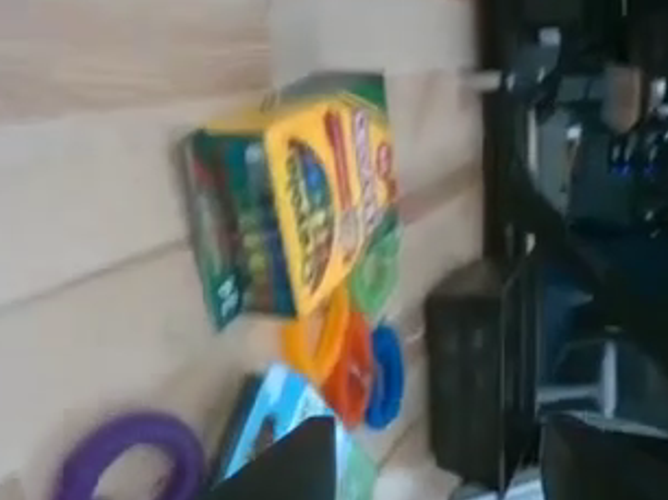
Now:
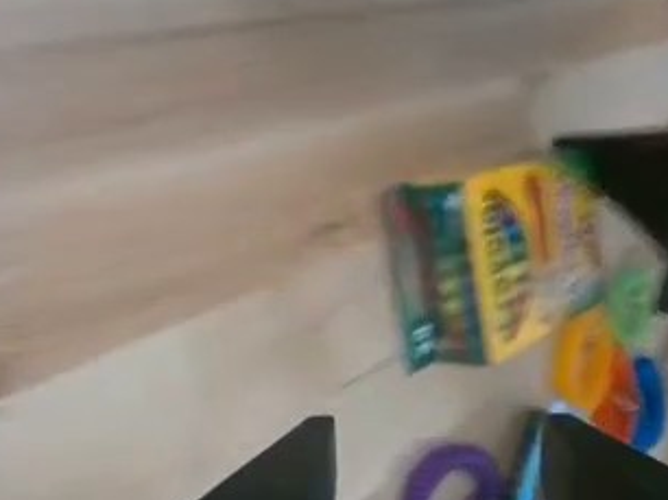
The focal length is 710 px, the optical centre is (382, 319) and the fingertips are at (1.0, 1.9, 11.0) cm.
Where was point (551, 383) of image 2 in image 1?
[280, 345]
